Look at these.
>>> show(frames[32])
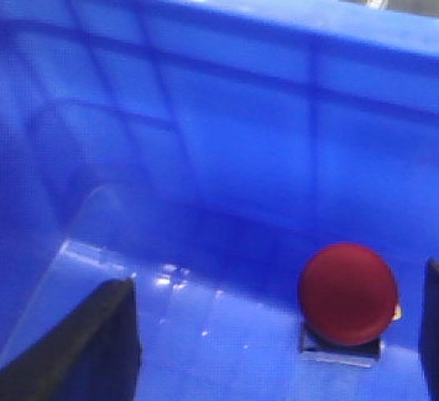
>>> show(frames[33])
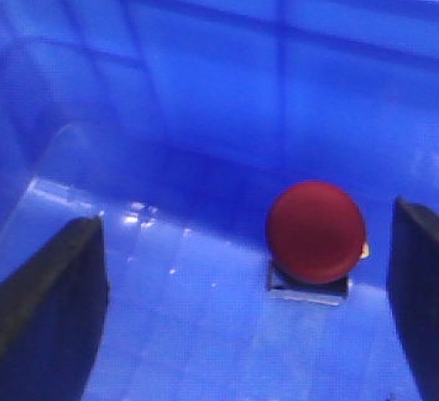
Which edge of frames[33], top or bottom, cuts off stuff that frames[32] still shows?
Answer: top
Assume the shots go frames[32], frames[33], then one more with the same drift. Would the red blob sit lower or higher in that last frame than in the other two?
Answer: higher
